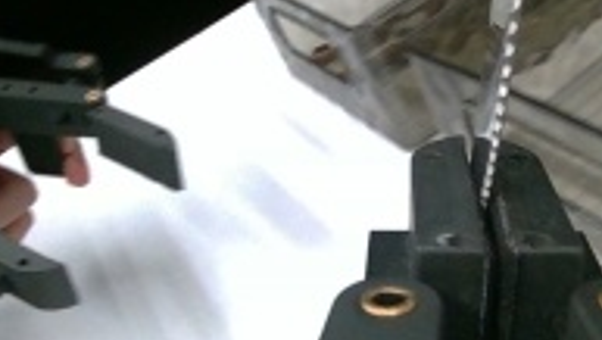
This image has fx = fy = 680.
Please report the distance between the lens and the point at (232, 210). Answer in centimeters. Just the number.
37.2
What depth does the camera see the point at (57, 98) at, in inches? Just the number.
10.8
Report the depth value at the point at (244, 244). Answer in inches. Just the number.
13.6
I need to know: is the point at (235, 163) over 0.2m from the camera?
yep
